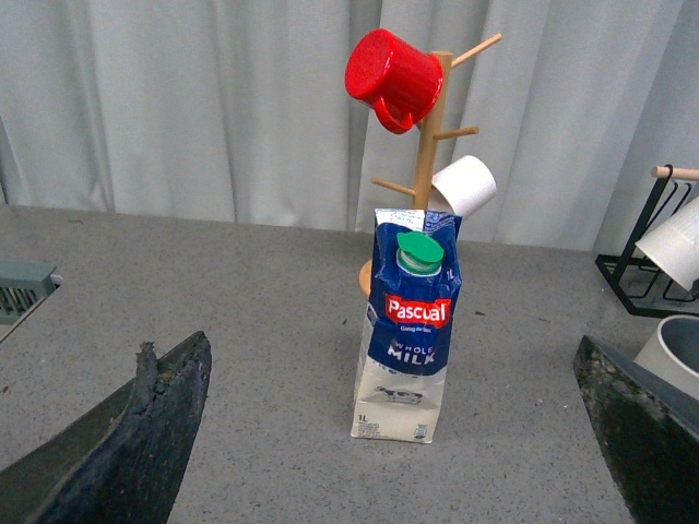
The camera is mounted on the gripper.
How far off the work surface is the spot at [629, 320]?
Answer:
Relative to the work surface, the height of the spot at [629, 320] is 0.000 m.
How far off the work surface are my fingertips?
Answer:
The fingertips are 0.277 m off the work surface.
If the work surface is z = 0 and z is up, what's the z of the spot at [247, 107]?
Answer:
The spot at [247, 107] is 0.182 m above the work surface.
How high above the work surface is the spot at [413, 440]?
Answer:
The spot at [413, 440] is 0.000 m above the work surface.
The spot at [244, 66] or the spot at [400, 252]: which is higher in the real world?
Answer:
Of the spot at [244, 66] and the spot at [400, 252], the spot at [244, 66] is higher.
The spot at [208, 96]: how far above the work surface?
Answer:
Measured up from the work surface, the spot at [208, 96] is at 0.195 m.
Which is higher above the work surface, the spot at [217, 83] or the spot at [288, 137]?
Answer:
The one that's higher is the spot at [217, 83].
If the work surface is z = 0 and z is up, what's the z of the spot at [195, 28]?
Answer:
Measured up from the work surface, the spot at [195, 28] is at 0.280 m.
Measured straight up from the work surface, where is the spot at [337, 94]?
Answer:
The spot at [337, 94] is 0.212 m above the work surface.
